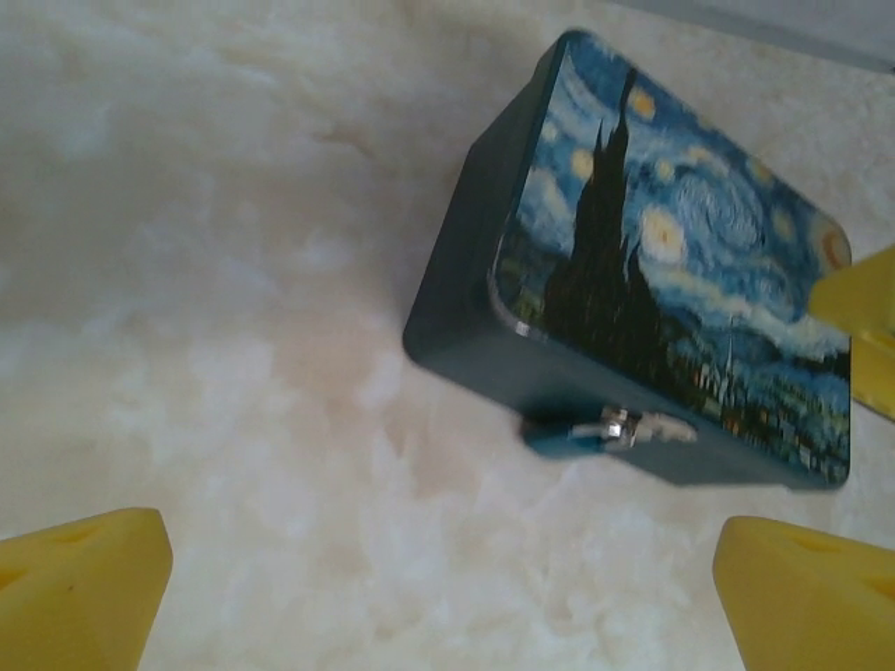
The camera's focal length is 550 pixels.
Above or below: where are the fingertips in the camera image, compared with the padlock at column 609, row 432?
The fingertips appear below the padlock at column 609, row 432 in the camera image.
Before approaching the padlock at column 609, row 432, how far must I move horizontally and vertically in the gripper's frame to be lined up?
It's 2.4 inches to the right and 1.9 inches down in the gripper's frame.
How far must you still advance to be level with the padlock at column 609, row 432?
3.9 inches from the fingertips.
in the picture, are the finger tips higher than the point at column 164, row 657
Yes.
